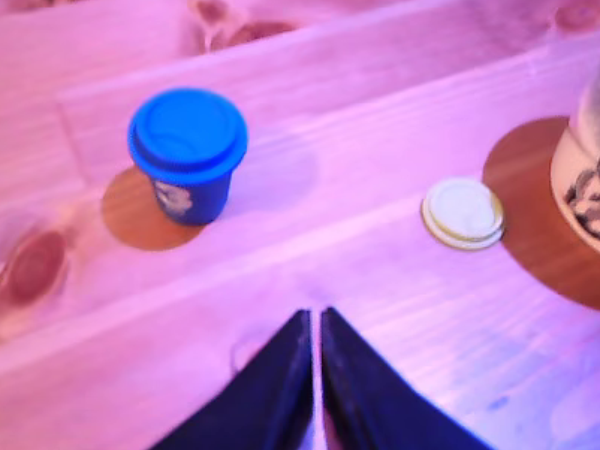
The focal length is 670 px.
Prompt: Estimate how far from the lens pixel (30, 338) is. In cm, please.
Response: 21.1

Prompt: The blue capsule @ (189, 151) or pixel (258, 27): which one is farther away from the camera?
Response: pixel (258, 27)

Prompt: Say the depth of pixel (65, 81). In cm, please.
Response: 26.2

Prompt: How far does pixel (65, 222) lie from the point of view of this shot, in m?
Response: 0.232

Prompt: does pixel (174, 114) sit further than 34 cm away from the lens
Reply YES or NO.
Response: NO

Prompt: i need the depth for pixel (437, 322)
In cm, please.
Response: 22.7

